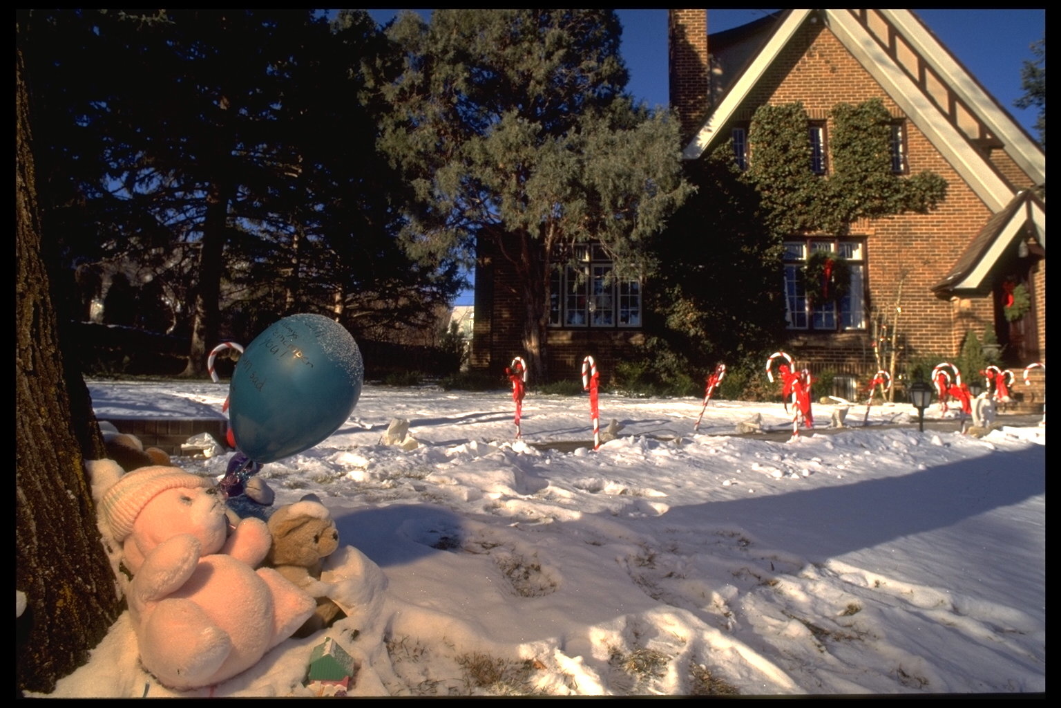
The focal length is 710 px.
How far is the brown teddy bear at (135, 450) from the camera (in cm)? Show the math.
Edges: (97, 423), (171, 464)
Real size ~ 32.7 cm
Size in pixels = sqrt((171 - 97)**2 + (464 - 423)**2) = 85 px
Depth = focal length * real size / size in pixels = 710 * 32.7 / 85 = 273.1 cm
